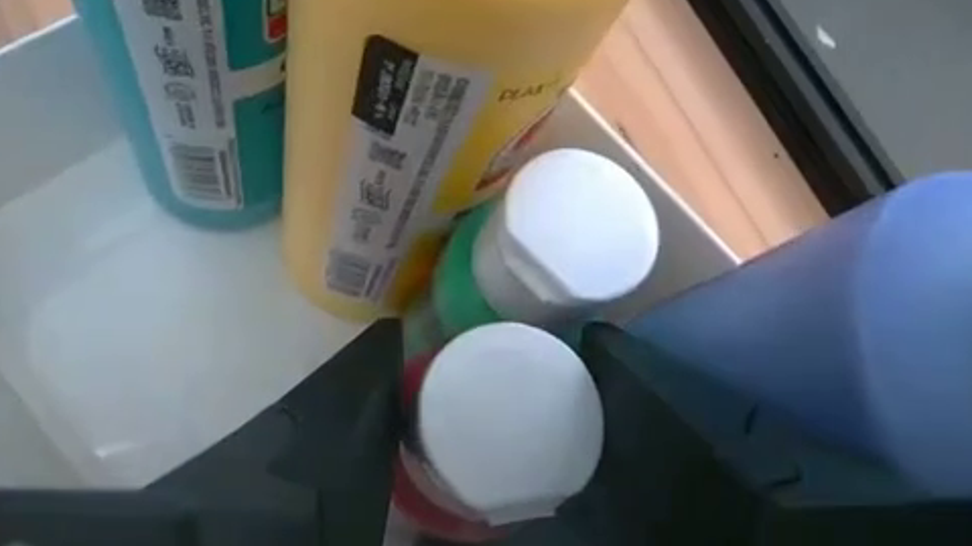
Input: Which side of the blue bottle at pixel (901,327), left or right, should a spoon go if it must sit between the blue bottle at pixel (901,327) and the white cap at pixel (569,242) in the picture?
Options: right | left
Output: left
Input: Considering only the blue bottle at pixel (901,327) and the white cap at pixel (569,242), is the white cap at pixel (569,242) in the foreground or the background?
Options: the background | the foreground
Output: the background
Input: With 12 o'clock as straight ahead, which is closer to the direction of the blue bottle at pixel (901,327) for a viewer in front of the camera looking back at it: 9 o'clock or 3 o'clock?
Options: 3 o'clock | 9 o'clock
Output: 9 o'clock
Input: With only the camera's flash as light, would the blue bottle at pixel (901,327) receive less flash light than the white cap at pixel (569,242)?
Options: no | yes
Output: no
